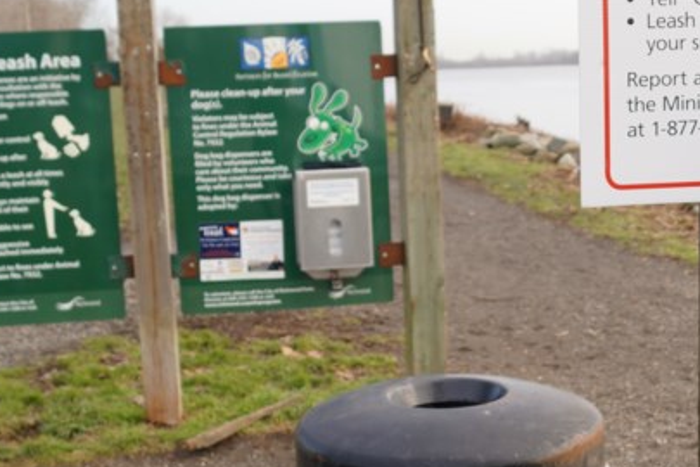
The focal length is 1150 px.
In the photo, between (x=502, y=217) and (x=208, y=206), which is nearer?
(x=208, y=206)

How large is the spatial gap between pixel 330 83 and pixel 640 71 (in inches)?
167

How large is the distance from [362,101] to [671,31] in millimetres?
4224

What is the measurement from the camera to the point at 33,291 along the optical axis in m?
6.89

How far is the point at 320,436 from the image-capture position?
2949 millimetres

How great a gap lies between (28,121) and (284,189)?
4.98 ft

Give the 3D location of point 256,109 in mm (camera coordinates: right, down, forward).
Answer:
(-508, -690, 6548)

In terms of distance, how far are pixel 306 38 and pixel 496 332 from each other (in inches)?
153

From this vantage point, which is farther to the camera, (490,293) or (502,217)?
(502,217)

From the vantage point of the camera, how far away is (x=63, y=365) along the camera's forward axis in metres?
8.56

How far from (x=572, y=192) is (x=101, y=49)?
11069mm

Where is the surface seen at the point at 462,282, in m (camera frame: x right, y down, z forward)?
(1.14, 0.50, 11.60)

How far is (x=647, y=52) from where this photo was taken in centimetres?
233

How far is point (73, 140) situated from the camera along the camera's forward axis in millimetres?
6863

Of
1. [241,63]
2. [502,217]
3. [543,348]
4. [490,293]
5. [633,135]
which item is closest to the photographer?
[633,135]

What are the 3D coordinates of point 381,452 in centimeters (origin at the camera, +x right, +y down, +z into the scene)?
(8, 53, 280)

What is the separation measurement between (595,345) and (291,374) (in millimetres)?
2455

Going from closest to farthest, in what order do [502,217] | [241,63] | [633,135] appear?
[633,135]
[241,63]
[502,217]

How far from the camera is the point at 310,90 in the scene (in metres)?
6.50

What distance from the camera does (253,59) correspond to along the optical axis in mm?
6509

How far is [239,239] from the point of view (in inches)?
262

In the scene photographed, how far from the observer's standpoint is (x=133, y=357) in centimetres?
886

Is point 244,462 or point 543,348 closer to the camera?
point 244,462
